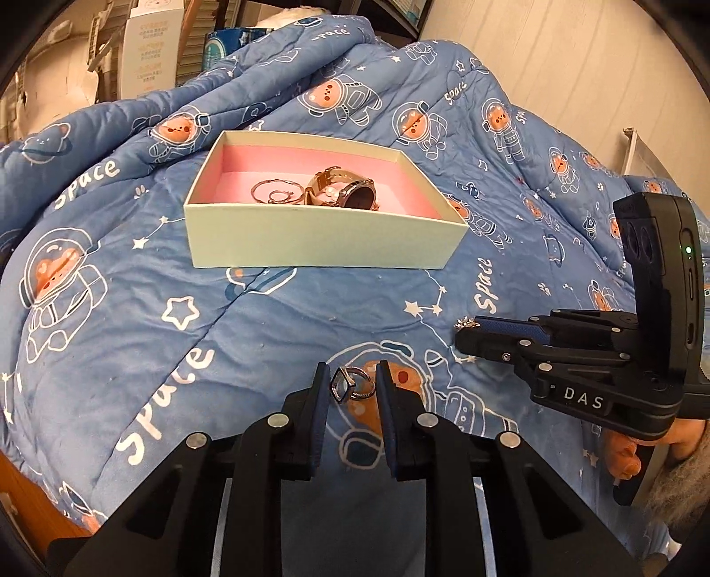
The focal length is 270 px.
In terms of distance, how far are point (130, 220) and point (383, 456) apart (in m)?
0.24

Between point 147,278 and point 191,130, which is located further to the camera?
point 191,130

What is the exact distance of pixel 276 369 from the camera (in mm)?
131

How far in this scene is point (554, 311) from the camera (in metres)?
0.16

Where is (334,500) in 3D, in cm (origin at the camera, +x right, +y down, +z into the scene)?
(-0.9, 8.6, 9.3)

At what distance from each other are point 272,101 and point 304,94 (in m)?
0.04

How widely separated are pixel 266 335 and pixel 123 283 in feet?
0.33

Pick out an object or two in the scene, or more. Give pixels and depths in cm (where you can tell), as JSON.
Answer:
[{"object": "blue packet", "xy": [226, 45]}, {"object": "blue quilt", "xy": [132, 310], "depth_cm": 11.8}, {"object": "tall white carton", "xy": [153, 48]}]

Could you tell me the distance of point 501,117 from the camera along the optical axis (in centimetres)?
37.1

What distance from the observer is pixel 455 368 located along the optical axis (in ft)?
0.53

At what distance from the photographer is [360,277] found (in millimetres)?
191

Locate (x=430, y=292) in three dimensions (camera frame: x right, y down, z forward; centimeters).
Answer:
(5.8, -0.5, 20.2)

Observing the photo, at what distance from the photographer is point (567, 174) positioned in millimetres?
411

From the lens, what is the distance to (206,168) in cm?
16.1

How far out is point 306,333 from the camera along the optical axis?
5.90 inches

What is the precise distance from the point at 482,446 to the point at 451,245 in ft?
0.55

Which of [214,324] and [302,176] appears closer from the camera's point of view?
[214,324]
